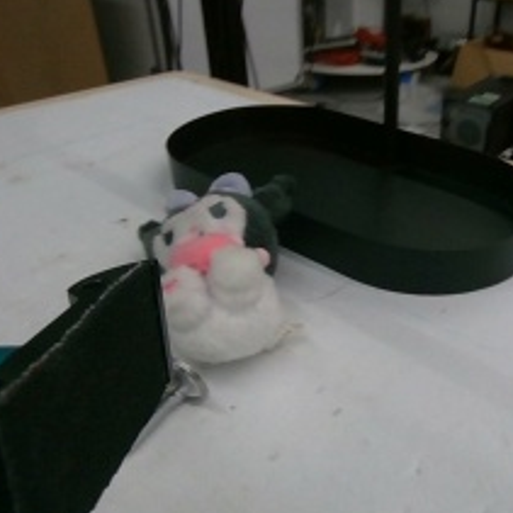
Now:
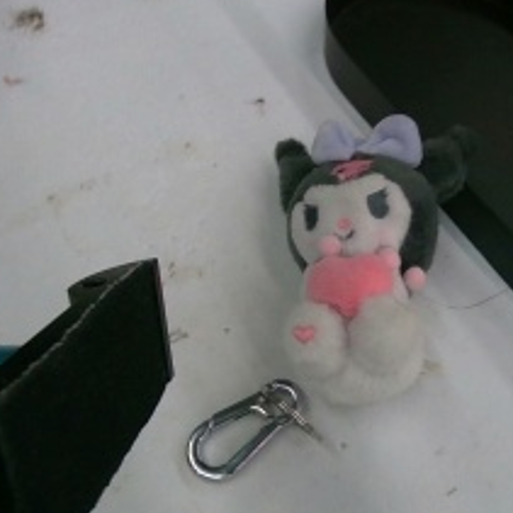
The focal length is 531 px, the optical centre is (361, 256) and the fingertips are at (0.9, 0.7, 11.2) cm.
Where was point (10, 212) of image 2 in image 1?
out of view
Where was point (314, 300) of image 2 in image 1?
[175, 266]
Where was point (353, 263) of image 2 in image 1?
[203, 240]
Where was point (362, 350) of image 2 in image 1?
[219, 285]
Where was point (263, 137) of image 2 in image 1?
[129, 239]
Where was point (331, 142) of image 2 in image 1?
[179, 199]
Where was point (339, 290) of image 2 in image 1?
[193, 255]
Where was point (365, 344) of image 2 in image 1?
[220, 277]
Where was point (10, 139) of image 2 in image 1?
out of view
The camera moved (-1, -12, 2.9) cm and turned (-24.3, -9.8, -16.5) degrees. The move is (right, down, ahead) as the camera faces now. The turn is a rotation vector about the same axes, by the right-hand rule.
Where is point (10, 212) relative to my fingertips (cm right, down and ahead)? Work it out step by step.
Match in image 1: out of view, so can't triangulate
Depth: about 24.7 cm
Right of the camera: about -16.5 cm
Down from the camera: about -2.1 cm
From the fingertips = (right, down, depth) - fingertips = (-16.5, -2.1, 24.7) - (0.9, 0.7, 11.2) = (-17.4, -2.8, 13.5) cm
Between the fingers? no
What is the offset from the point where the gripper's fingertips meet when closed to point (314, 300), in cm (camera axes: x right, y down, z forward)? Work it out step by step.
Match in image 1: (175, 266)
Lens distortion: small
Corrected for the turn = (175, 266) rotated by (24.3, 9.8, 16.5) degrees = (297, -10)
Disparity in y = -10 - 300 = -310 px
Pixels from centre = -10 - 256 = -266 px
Depth = (focal length * move down - pixels from centre * move ahead) / disparity = (531 * (-12) - (-266) * 2.9) / (-310) = (-6372 - (-771.4)) / (-310) = -5600.6 / (-310) = 18.1 cm
Right of the camera = (x - centre x) * depth / focal length = (314 - 361) * 18.1 / 531 = -1.6 cm
Down from the camera = (y - centre y) * depth / focal length = (300 - 256) * 18.1 / 531 = 1.5 cm
From the fingertips = (right, down, depth) - fingertips = (-1.6, 1.5, 18.1) - (0.9, 0.7, 11.2) = (-2.5, 0.8, 6.9) cm
Between the fingers? no
